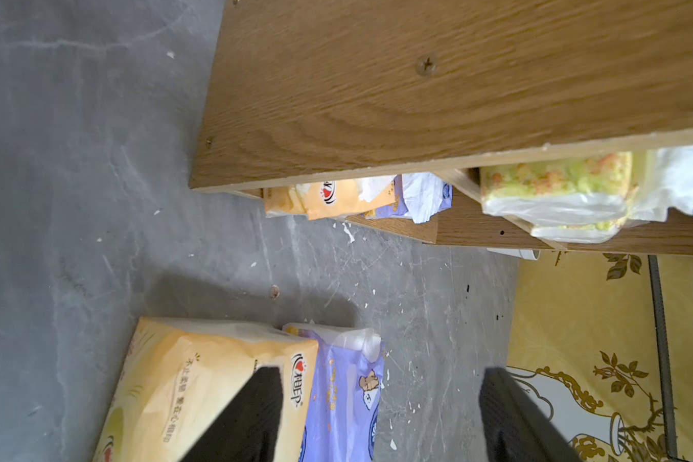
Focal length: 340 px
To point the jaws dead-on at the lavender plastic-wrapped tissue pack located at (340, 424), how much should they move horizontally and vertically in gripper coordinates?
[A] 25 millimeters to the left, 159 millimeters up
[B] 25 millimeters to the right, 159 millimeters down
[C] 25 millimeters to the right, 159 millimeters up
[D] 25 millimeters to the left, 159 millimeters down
D
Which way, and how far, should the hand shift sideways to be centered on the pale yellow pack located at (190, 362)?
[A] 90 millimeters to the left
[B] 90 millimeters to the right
A
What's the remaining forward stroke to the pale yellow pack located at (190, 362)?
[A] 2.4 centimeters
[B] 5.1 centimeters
B
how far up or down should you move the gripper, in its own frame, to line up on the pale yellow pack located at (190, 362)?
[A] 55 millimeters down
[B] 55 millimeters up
A
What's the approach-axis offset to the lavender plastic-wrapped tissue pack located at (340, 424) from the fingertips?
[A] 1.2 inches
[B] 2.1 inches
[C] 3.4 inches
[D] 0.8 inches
C
